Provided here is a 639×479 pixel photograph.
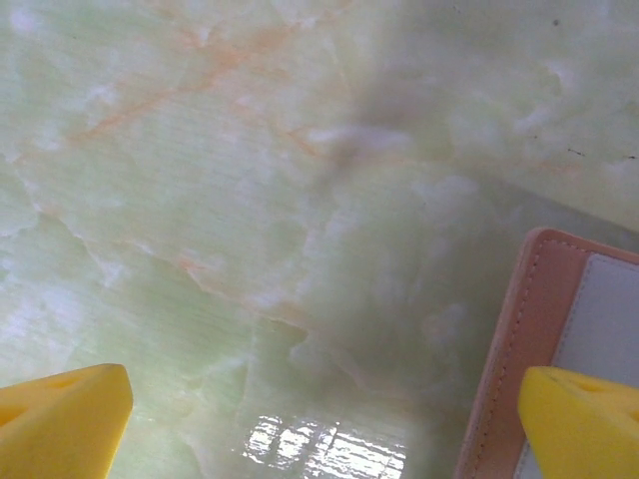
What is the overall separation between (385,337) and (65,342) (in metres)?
0.098

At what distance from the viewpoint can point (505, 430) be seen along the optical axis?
10.9 cm

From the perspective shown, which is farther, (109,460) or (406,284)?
(406,284)

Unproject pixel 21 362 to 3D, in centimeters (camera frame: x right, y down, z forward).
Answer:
(-9.1, 3.8, 11.9)

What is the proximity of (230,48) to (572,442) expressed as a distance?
13.1 centimetres

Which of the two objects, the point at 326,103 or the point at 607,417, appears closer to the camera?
the point at 607,417

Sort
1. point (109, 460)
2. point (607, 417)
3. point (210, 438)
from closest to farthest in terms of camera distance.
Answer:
point (607, 417) < point (109, 460) < point (210, 438)

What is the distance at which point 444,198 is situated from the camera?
4.68 inches

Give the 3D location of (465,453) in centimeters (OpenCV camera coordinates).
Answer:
(4.4, 6.4, 11.7)

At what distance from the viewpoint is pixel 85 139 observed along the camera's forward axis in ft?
0.392

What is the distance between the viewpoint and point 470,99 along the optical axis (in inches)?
4.69

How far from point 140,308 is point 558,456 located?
0.370 ft

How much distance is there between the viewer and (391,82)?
11.9cm

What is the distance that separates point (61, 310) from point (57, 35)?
0.085 metres

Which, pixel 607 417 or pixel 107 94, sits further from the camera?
pixel 107 94

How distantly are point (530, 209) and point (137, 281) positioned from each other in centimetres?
12.2

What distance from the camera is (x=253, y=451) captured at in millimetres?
118

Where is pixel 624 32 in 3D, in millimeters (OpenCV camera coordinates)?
(93, -63, 119)

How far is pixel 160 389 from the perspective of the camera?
119mm

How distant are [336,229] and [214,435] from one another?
0.073 metres

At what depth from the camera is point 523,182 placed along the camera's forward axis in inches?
4.67

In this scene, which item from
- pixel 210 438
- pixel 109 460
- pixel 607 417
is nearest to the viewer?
pixel 607 417

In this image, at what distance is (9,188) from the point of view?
119 millimetres
